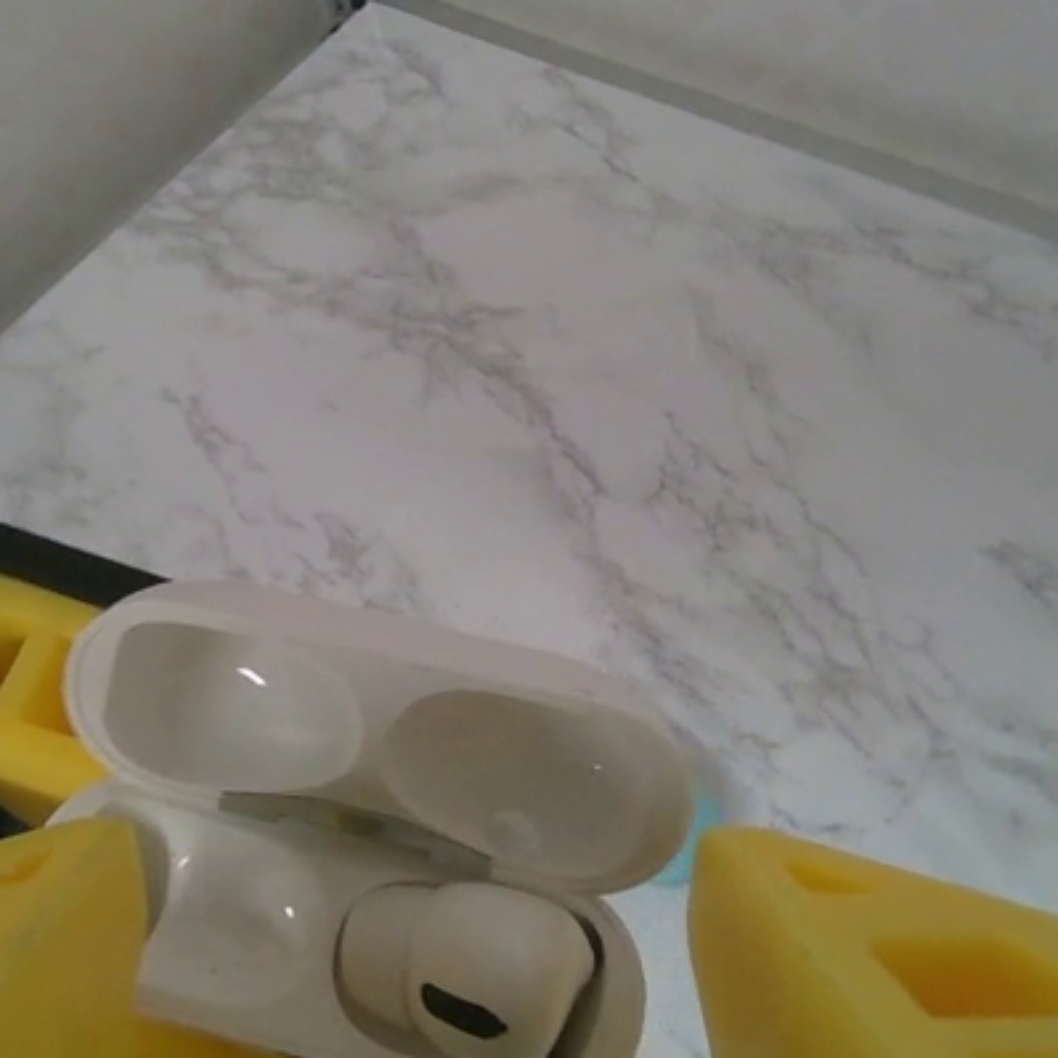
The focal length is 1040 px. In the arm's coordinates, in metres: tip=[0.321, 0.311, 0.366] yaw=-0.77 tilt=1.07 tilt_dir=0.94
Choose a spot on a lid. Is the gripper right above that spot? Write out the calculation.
Lid: at (359, 741)
Spot straight below the gripper: (430, 858)
Offset right in the image ≈ -0.005 m
Offset up in the image ≈ 0.009 m
Image right, in the arm's axes = (cos(yaw), sin(yaw)) = (cos(-0.77), sin(-0.77)) = (0.718, -0.696)
Image up, in the arm's axes = (-sin(yaw), cos(yaw)) = (0.696, 0.718)
Move = offset right × image right + offset up × image up = -0.005 × (0.718, -0.696) + 0.009 × (0.696, 0.718) = (0.003, 0.010) m
Goal = tip + move = (0.321, 0.311) + (0.003, 0.010) = (0.324, 0.321) m
Length of the move = √(0.003² + 0.010²) = 0.010 m
Lined up (within 0.02 m)? 0.010 < 0.02, so yes
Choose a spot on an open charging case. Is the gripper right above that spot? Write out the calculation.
Open charging case: at (226, 942)
Spot straight below the gripper: (430, 858)
Offset right in the image ≈ -0.019 m
Offset up in the image ≈ -0.006 m
Image right, in the arm's axes = (cos(yaw), sin(yaw)) = (cos(-0.77), sin(-0.77)) = (0.718, -0.696)
Image up, in the arm's axes = (-sin(yaw), cos(yaw)) = (0.696, 0.718)
Move = offset right × image right + offset up × image up = -0.019 × (0.718, -0.696) + (-0.006) × (0.696, 0.718) = (-0.018, 0.009) m
Goal = tip + move = (0.321, 0.311) + (-0.018, 0.009) = (0.303, 0.320) m
Length of the move = √((-0.018)² + 0.009²) = 0.02012 m
Lined up (within 0.02 m)? 0.02012 ≥ 0.02, so no
